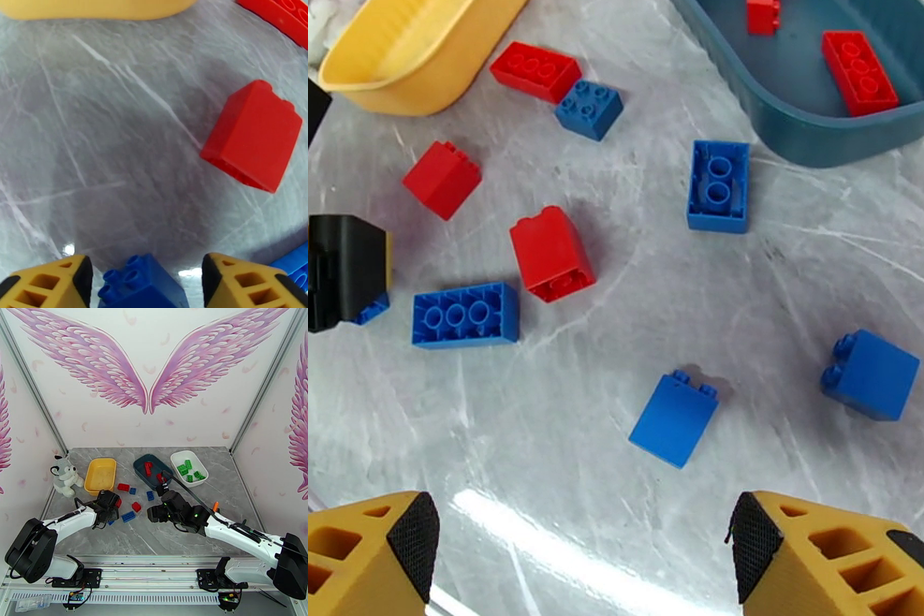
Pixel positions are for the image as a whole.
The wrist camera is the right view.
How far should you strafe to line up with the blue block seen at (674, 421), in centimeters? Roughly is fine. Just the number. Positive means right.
4
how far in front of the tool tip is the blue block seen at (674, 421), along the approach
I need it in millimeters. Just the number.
103
